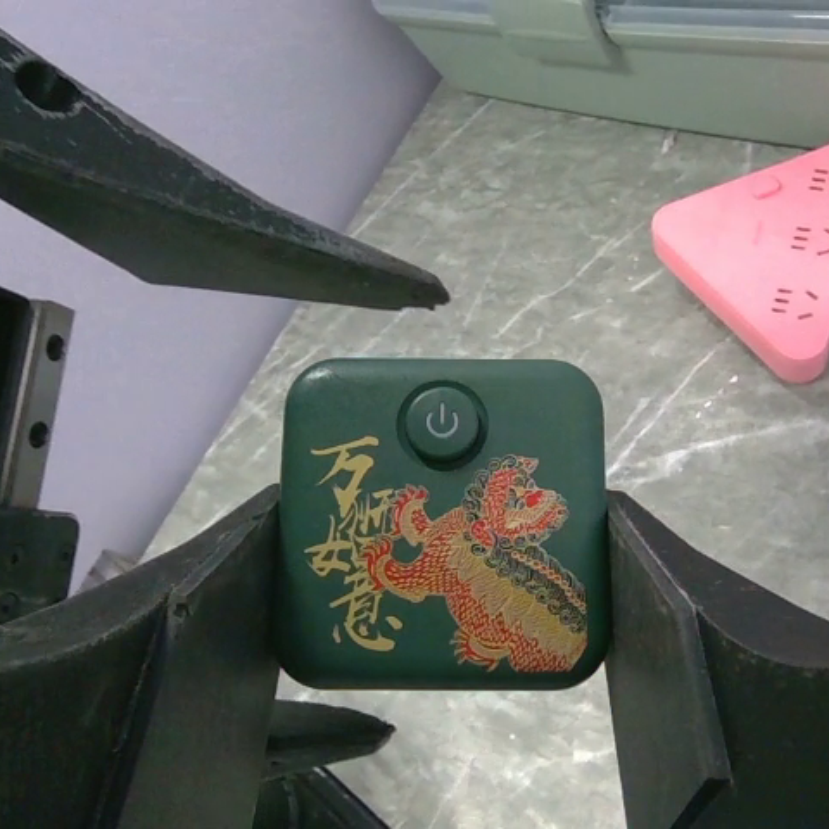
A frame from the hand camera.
- If this photo were rotated 180 degrees, would the dark green cube-shaped plug end up to the left or right of the pink triangular socket block seen at 755,237? Answer in JSON.
- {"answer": "right"}
- Along the camera's left-right direction, which way would the dark green cube-shaped plug have to move to get farther from the pink triangular socket block seen at 755,237: left or right? Answer in JSON.
- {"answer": "left"}
- A scanner reads this picture one horizontal line at a time, beginning with the bottom line. Which of the dark green cube-shaped plug or the pink triangular socket block seen at 755,237 does it reach first? Answer in JSON.
- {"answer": "the dark green cube-shaped plug"}
- Starting a slow upward pan at the bottom of the picture, which would a viewer see before the other: the pink triangular socket block seen at 755,237 or the dark green cube-shaped plug? Answer in JSON.
- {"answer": "the dark green cube-shaped plug"}
- When rendering a z-buffer whose values increase with distance from the camera, which has the larger value, the dark green cube-shaped plug or the pink triangular socket block seen at 755,237? Answer in JSON.
- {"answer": "the pink triangular socket block"}
